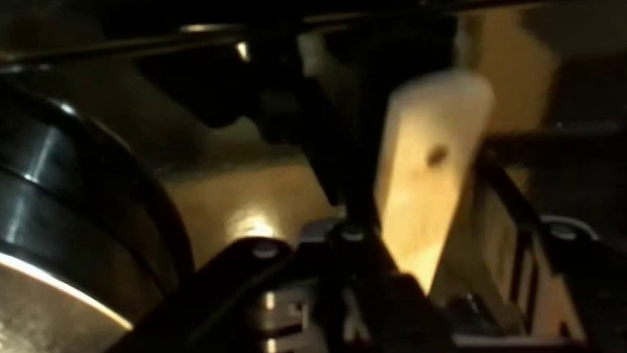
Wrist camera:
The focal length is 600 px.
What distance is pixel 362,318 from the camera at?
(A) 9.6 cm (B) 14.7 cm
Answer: (A) 9.6 cm
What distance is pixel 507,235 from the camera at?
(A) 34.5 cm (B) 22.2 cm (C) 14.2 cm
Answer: (C) 14.2 cm
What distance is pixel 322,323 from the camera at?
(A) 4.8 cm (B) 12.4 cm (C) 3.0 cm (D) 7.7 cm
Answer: (B) 12.4 cm
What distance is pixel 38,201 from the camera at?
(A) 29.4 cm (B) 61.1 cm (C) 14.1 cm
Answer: (C) 14.1 cm
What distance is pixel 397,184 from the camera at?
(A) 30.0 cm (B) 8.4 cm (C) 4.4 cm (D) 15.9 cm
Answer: (D) 15.9 cm
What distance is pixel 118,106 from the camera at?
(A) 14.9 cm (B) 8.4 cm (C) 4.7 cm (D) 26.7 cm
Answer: (A) 14.9 cm
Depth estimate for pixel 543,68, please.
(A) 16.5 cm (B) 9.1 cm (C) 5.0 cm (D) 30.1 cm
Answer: (A) 16.5 cm
